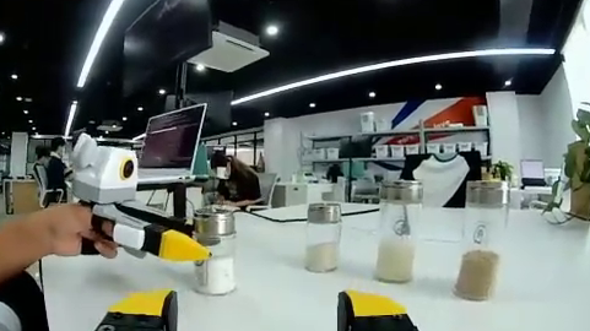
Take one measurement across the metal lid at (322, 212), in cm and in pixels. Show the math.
Real size ≈ 4.1 cm
Edge pixels: (308, 212), (340, 212)
Apparent size = 340 − 308 = 32 px
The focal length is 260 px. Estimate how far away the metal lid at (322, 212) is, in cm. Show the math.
Depth = focal length × real size ÷ apparent size = 260 × 4.1 ÷ 32 = 33.3 cm
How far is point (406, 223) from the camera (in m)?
0.253
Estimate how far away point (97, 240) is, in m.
0.261
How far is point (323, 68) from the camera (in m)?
4.317
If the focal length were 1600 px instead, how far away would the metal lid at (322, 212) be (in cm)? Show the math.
Depth = focal length × real size ÷ apparent size = 1600 × 4.1 ÷ 32 = 205.0 cm
